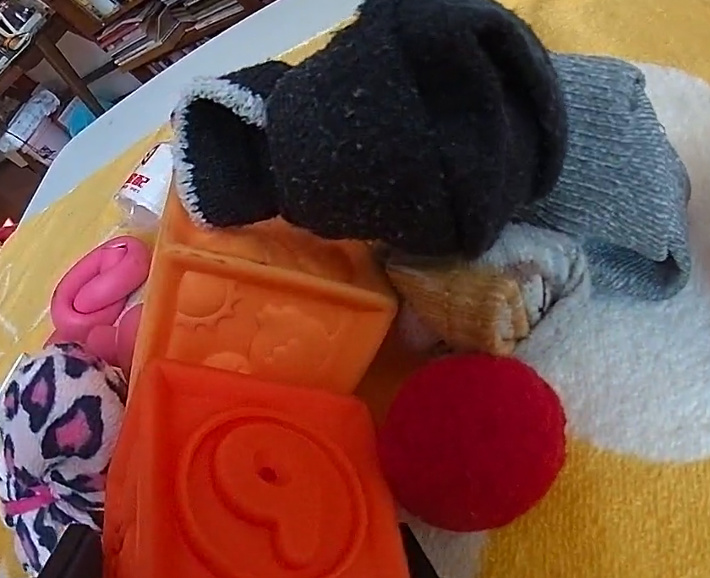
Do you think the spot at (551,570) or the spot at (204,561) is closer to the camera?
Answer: The spot at (204,561)
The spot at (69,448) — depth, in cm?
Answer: 11.3 cm
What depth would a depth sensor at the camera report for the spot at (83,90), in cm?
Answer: 186.8 cm
